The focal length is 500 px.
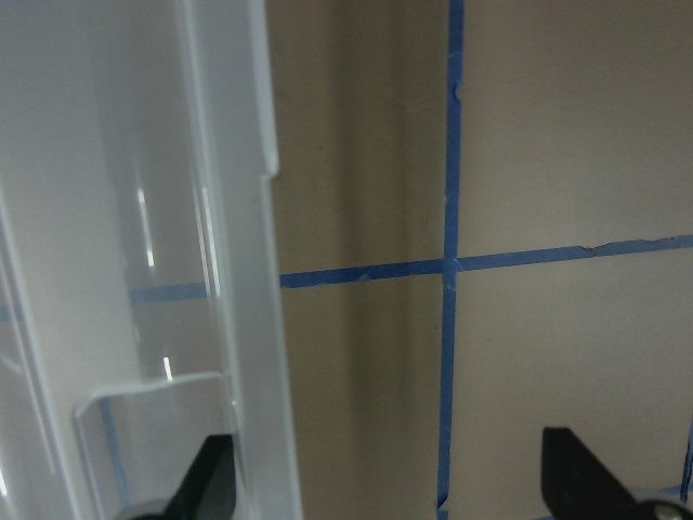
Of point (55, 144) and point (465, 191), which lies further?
point (465, 191)

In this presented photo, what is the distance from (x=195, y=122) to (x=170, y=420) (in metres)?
0.192

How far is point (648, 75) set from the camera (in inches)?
13.48

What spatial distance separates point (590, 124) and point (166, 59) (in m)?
0.274

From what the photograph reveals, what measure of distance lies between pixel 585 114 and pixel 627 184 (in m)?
0.064

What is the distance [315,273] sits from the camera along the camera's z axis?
0.327 m

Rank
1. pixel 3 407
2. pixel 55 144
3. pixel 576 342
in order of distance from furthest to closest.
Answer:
pixel 576 342, pixel 3 407, pixel 55 144

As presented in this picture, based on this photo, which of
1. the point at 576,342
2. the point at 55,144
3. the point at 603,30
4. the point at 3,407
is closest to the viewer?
the point at 55,144

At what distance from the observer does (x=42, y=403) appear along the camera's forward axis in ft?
1.016

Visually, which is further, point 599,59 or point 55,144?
point 599,59

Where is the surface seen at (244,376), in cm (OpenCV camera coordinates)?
(-7.0, 7.7, 33.5)

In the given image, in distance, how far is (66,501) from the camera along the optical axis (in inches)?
12.98

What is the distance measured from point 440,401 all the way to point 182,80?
277 mm

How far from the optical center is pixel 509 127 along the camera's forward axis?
330 mm

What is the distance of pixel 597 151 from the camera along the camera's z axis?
349 millimetres

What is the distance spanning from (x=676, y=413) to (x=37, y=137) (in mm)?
519

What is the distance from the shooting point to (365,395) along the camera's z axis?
36.0cm

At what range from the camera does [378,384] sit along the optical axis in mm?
359

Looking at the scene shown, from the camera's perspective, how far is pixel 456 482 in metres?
0.399

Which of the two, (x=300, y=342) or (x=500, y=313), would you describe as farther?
(x=500, y=313)

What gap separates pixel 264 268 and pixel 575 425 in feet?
0.940

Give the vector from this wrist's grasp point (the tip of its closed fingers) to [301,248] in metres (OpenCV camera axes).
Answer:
(-0.042, -0.065, 0.161)

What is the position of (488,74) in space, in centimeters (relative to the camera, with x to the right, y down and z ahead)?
(8.8, -11.7, 31.8)

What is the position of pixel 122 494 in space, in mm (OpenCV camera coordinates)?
(-152, 158, 338)

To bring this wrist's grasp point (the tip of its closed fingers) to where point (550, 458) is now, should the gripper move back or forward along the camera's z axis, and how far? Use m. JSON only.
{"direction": "back", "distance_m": 0.020}

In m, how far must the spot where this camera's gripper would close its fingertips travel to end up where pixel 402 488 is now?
0.259

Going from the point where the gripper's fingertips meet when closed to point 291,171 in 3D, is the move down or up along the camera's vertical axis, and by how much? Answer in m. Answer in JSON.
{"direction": "up", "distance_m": 0.111}
